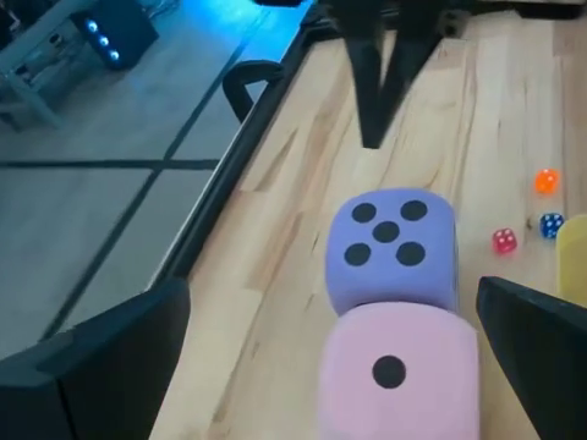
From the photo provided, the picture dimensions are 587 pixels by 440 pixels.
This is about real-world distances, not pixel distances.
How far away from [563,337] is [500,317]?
0.020 metres

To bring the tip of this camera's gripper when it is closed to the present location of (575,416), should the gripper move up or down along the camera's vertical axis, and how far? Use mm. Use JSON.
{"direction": "down", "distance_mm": 18}

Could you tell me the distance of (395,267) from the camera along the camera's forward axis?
0.235 m

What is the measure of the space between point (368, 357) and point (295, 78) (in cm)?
45.0

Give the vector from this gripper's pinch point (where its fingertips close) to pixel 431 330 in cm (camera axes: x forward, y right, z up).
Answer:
(9.7, 6.0, -3.8)

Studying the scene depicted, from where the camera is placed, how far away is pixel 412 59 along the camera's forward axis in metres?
0.192

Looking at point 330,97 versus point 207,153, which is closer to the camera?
point 330,97

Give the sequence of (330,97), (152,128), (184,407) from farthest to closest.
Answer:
(152,128)
(330,97)
(184,407)

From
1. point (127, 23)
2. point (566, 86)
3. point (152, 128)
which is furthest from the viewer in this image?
point (127, 23)

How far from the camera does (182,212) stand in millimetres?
1911

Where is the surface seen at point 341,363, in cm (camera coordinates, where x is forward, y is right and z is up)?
(21.3, 2.6, -7.8)

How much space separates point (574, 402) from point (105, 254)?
2.085 metres

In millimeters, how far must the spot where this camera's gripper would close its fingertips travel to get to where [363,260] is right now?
140

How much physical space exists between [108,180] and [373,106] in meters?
2.429

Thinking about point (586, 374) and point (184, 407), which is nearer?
point (586, 374)

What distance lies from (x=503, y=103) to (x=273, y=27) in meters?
2.771

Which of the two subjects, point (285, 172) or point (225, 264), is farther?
point (285, 172)

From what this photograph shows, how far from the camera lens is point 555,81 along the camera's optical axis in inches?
15.08

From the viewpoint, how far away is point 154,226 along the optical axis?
6.289 feet

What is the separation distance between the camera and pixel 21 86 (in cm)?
290.4

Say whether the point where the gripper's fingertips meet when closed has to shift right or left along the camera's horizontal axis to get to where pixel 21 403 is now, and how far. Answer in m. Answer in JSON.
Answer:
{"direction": "left", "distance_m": 0.048}

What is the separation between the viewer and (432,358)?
197mm

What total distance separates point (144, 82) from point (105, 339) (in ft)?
10.989

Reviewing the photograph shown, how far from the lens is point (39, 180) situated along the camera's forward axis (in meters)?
2.674

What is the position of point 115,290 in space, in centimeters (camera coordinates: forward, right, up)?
(174.1, -77.8, -30.8)

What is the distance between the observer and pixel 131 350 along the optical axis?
77 millimetres

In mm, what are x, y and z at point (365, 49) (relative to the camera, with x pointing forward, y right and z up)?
(198, 36, 86)
